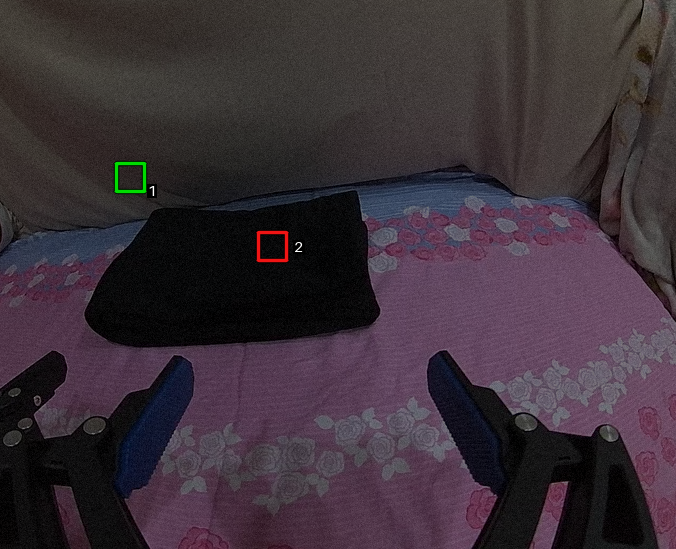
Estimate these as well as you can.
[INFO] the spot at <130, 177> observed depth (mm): 415
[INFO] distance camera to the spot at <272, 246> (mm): 333
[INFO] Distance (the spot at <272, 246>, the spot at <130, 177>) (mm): 287
